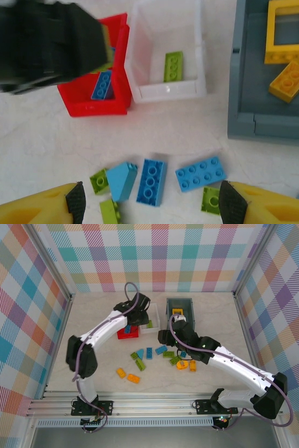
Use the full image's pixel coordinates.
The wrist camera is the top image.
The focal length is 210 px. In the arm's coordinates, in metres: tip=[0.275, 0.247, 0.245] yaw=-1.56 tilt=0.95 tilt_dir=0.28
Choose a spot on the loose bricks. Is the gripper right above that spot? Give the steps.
Loose bricks: at (150, 181)
Spot straight below the gripper: (209, 207)
Error right in the image ≈ -0.082 m
Error up in the image ≈ 0.037 m
Image right, in the arm's axes = (cos(yaw), sin(yaw)) = (cos(-1.56), sin(-1.56)) = (0.011, -1.000)
Image up, in the arm's axes = (-sin(yaw), cos(yaw)) = (1.000, 0.011)
Move = error right × image right + error up × image up = -0.082 × (0.011, -1.000) + 0.037 × (1.000, 0.011) = (0.036, 0.082) m
Goal = tip + move = (0.275, 0.247) + (0.036, 0.082) = (0.311, 0.329) m
Length of the move = √(0.036² + 0.082²) = 0.090 m
Lined up (within 0.02 m)? 0.090 ≥ 0.02, so no
